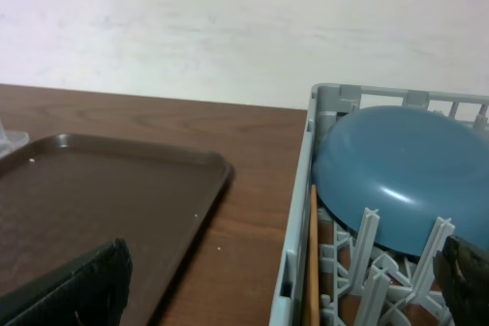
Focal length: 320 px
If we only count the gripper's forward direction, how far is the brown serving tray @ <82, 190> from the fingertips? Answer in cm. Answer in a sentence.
Along the tool axis, the brown serving tray @ <82, 190> sits beyond the tool tip by 25.2 centimeters.
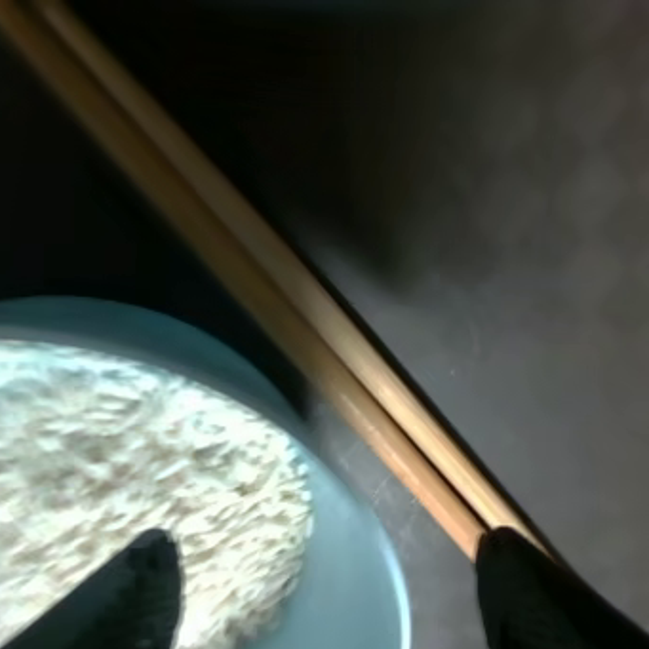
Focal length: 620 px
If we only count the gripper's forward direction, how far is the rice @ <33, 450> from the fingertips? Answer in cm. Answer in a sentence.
Along the tool axis, the rice @ <33, 450> sits beyond the tool tip by 2.7 centimeters.
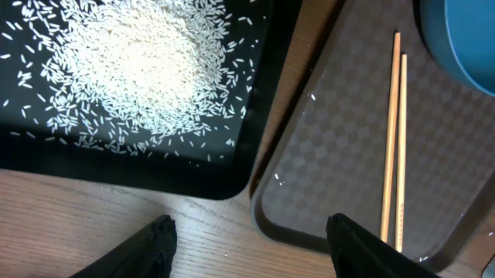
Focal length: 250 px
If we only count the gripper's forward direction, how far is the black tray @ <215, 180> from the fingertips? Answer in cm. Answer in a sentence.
Along the tool axis, the black tray @ <215, 180> sits beyond the tool tip by 12.3 centimeters.
